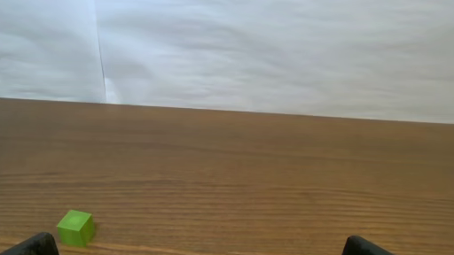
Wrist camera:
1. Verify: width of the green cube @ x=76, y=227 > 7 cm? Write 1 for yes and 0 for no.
0
